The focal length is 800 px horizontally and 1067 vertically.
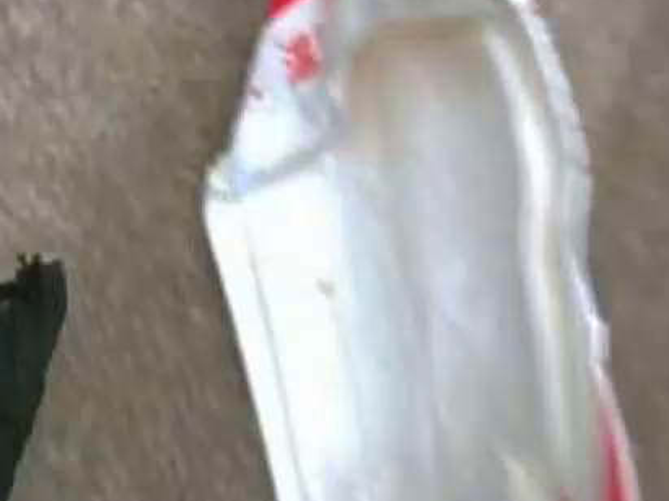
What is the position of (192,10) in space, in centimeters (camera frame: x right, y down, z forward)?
(-3.0, -3.9, 17.2)

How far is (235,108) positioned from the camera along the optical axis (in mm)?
173

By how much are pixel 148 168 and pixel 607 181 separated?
0.13 m

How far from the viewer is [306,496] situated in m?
0.16

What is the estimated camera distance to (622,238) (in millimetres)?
227

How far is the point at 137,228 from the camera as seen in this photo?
15.8cm

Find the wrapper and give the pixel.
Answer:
[432,355]

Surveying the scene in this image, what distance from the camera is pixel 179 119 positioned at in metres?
0.17

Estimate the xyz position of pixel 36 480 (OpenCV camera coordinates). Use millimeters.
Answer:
(-54, 31, 143)

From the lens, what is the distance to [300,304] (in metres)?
0.16

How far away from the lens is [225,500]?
15.9 centimetres

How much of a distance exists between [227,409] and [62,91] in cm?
5.7

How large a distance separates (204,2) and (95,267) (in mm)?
51

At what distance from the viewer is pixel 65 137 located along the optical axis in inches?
6.07

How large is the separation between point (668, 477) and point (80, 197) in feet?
0.55
